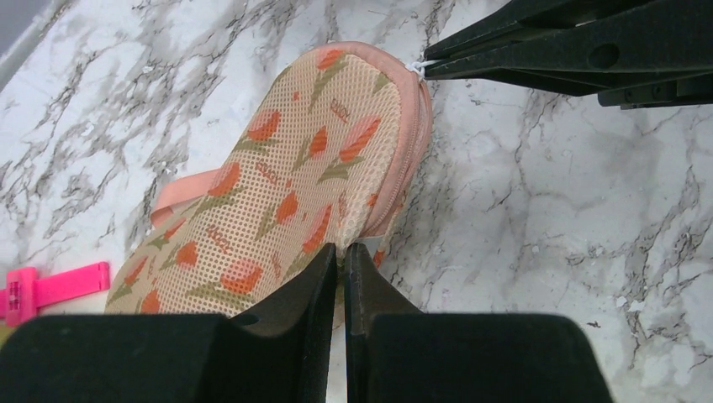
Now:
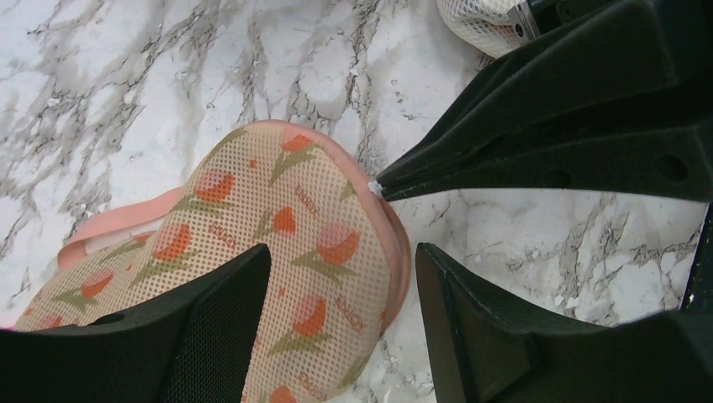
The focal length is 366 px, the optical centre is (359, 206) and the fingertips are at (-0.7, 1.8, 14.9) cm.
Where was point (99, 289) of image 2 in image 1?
[173, 232]
